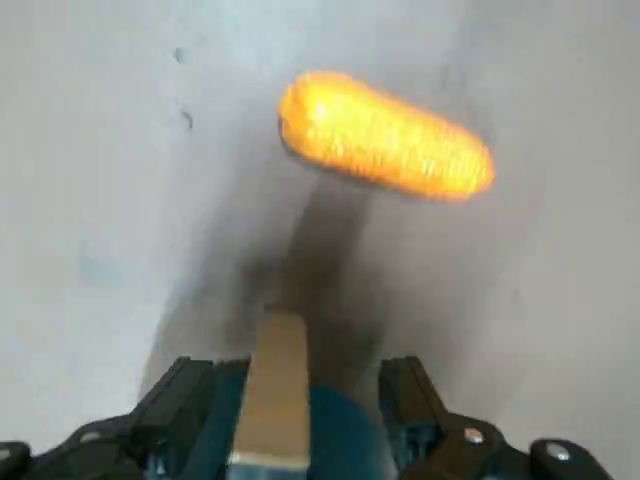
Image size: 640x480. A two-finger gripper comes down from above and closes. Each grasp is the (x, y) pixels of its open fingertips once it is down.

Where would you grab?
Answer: [[365, 191], [407, 86]]

